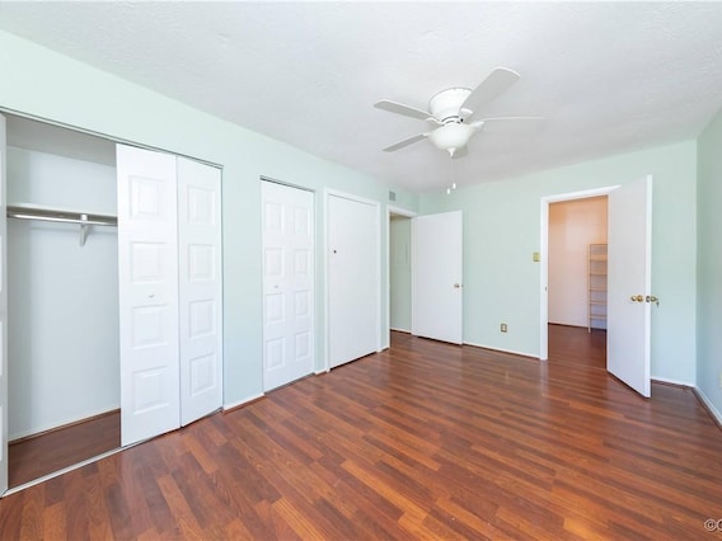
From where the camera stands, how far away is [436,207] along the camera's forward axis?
14.3ft

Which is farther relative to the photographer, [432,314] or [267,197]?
[432,314]

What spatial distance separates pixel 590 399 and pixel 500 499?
1.60 metres

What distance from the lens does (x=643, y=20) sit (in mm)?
1231

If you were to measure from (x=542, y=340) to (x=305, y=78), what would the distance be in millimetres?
3665

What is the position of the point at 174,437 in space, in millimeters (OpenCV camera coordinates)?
(-1295, 1177, 2059)

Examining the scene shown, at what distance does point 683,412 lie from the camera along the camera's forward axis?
6.79 feet

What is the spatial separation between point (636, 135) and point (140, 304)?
4.21 m

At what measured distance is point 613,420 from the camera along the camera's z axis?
1.98 metres

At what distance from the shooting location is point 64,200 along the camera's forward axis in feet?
7.40

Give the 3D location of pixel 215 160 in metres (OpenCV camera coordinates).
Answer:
(-1.13, -0.87, 2.29)

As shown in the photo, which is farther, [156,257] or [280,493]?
[156,257]

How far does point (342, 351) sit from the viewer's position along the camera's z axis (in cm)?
335

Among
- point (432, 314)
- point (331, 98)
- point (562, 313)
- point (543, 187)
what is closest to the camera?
point (331, 98)

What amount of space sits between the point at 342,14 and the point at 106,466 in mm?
2810

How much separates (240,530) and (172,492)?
52cm

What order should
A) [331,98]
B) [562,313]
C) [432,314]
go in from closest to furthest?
1. [331,98]
2. [432,314]
3. [562,313]

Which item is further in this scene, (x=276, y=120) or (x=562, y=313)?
(x=562, y=313)

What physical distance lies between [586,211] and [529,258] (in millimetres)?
2692

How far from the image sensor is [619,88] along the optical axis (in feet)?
5.58

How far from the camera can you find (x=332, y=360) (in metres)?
3.23

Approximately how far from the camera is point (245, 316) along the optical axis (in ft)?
8.24

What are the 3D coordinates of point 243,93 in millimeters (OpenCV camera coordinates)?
(-783, -1204, 1952)
